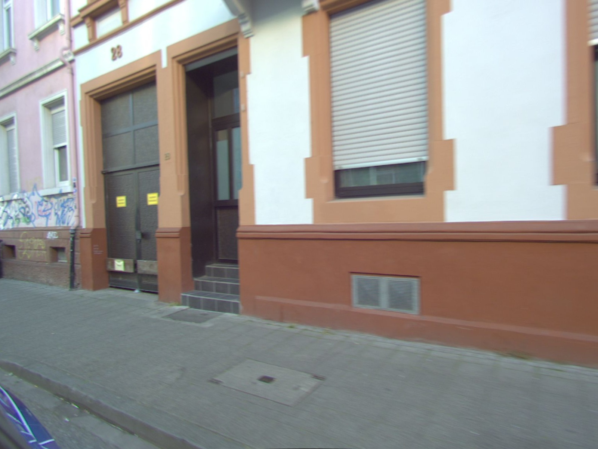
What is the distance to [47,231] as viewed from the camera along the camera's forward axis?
8.52 metres

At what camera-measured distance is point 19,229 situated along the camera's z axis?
9.39 meters

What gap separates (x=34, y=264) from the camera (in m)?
8.88

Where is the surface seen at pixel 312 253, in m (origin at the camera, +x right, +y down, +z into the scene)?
(0.17, 0.34, 4.53)

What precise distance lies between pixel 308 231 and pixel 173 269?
267cm

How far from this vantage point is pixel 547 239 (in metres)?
3.16

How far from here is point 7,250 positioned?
9957mm

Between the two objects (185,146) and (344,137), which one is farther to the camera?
(185,146)

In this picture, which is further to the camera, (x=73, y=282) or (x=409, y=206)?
(x=73, y=282)

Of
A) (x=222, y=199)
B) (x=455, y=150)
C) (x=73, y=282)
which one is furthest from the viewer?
(x=73, y=282)

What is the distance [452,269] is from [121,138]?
6.59 meters

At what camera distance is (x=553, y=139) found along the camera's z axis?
10.4ft

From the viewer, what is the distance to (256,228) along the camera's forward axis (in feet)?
16.6

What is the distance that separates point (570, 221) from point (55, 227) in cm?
938

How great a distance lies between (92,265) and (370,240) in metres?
5.96

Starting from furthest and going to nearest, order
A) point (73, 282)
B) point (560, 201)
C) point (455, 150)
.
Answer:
point (73, 282), point (455, 150), point (560, 201)

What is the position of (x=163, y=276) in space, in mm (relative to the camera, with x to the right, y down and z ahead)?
(-2192, 813, 6130)

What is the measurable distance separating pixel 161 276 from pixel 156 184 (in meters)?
1.67

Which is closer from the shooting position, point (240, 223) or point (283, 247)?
point (283, 247)

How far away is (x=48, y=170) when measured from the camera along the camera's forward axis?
865 centimetres

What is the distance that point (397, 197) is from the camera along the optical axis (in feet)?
13.5

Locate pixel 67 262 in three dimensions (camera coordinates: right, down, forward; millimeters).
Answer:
(-4900, 786, 8082)

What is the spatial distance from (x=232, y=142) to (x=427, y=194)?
3476 mm
